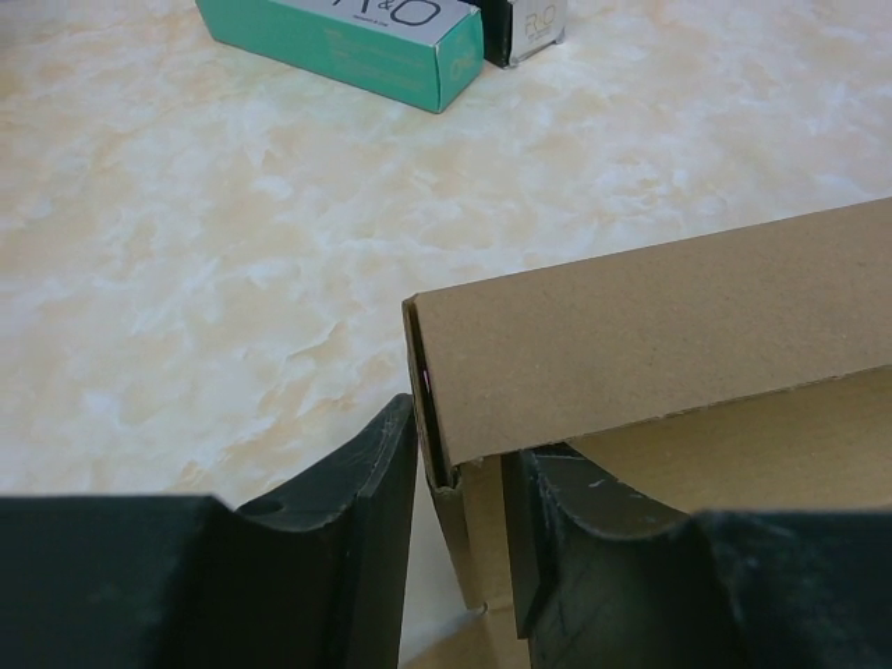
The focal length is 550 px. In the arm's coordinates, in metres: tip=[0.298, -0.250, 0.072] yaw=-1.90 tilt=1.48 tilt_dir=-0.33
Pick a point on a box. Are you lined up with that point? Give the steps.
Box: at (413, 52)
Spot straight below the gripper: (456, 405)
Gap right in the picture: about -0.024 m
Gap up in the picture: about 0.215 m
Picture right, in the arm's axes = (cos(yaw), sin(yaw)) = (cos(-1.90), sin(-1.90)) = (-0.323, -0.946)
Picture up, in the arm's axes = (-sin(yaw), cos(yaw)) = (0.946, -0.323)
Move = gap right * picture right + gap up * picture up = -0.024 * (-0.323, -0.946) + 0.215 * (0.946, -0.323) = (0.211, -0.047) m
Goal = tip + move = (0.298, -0.250) + (0.211, -0.047) = (0.509, -0.297) m
Length of the move = sqrt(0.211^2 + (-0.047)^2) = 0.216 m
Lined up (within 0.02 m)? 0.216 >= 0.02, so no
